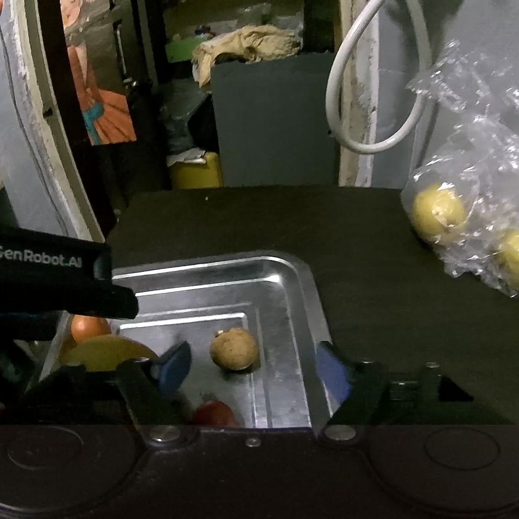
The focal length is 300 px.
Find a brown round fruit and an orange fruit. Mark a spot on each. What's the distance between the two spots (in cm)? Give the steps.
Brown round fruit: at (234, 348), depth ~ 17.7 cm
Orange fruit: at (88, 327), depth ~ 18.0 cm
Offset in the image plane ~ 10.3 cm
Depth offset = 18.0 - 17.7 = 0.3 cm
Straight-line distance = sqrt(offset in the image plane**2 + depth offset**2) = sqrt(10.3**2 + 0.3**2) = 10.3 cm
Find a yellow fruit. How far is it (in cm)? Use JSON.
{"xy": [107, 353], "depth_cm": 12.7}
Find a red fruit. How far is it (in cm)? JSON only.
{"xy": [215, 413], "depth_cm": 14.7}
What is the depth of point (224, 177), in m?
1.038
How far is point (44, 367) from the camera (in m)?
0.173
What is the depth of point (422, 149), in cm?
48.4
